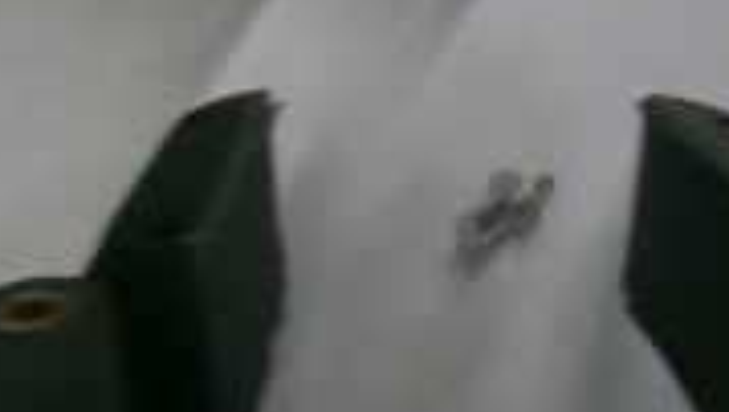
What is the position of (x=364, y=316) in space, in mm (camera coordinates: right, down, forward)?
(0, 15, 122)

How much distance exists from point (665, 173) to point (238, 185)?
0.05m

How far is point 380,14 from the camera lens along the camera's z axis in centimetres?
12.8

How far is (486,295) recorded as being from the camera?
0.404 ft

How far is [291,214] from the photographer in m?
0.12

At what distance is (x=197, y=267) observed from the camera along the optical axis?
0.253 feet

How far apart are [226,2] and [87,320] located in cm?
6.5

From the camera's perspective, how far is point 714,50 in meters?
0.13

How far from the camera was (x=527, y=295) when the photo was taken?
123mm

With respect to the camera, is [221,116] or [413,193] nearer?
[221,116]

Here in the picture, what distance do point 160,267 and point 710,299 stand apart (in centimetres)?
5.4

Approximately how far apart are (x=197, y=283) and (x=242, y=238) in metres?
0.01

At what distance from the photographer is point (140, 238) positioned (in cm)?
7.8

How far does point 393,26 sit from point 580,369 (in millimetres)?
55

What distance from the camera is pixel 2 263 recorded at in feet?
0.39

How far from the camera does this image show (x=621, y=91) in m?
0.13

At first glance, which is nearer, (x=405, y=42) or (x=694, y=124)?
(x=694, y=124)

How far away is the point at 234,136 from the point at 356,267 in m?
0.03

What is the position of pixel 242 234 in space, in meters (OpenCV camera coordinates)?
(-0.012, 0.003, 0.089)

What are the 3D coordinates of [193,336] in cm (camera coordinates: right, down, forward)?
(-1.5, 1.2, 7.8)

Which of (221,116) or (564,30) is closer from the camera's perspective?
(221,116)
